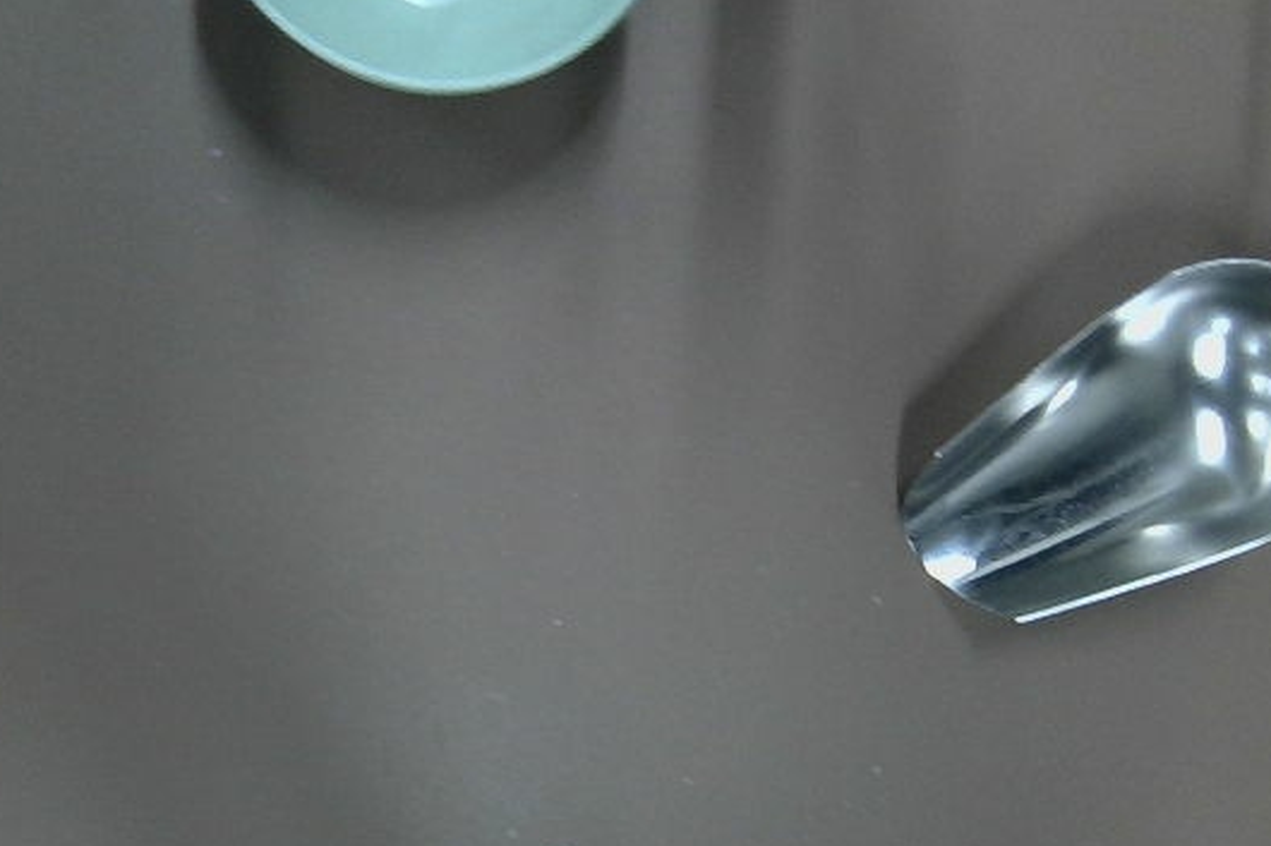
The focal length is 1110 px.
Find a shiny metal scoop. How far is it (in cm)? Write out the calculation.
Pixel: (1140, 461)
Opposite edges: (1077, 337), (1178, 573)
Apparent span = √((1178 − 1077)² + (573 − 337)²) = 257 px
Actual span ≈ 9.1 cm
Depth = focal length × actual span ÷ apparent span = 1110 × 9.1 ÷ 257 = 39.3 cm
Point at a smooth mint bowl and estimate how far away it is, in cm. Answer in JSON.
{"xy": [404, 22], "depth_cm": 34.1}
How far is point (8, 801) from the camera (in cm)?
36.4
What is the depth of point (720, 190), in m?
0.371
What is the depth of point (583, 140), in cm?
36.3
